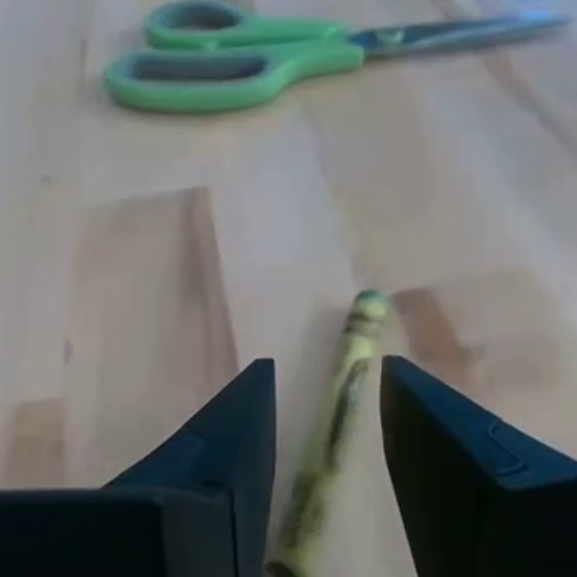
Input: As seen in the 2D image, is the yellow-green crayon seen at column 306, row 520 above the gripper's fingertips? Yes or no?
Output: No.
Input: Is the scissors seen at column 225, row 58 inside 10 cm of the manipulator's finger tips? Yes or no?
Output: No.
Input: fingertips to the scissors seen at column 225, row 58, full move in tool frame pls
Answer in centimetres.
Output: In the tool frame, the offset from the fingertips to the scissors seen at column 225, row 58 is 3.1 cm left, 6.9 cm up and 13.3 cm forward.
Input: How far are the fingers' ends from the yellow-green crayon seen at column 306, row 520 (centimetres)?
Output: The fingertips are 2.9 cm from the yellow-green crayon seen at column 306, row 520.
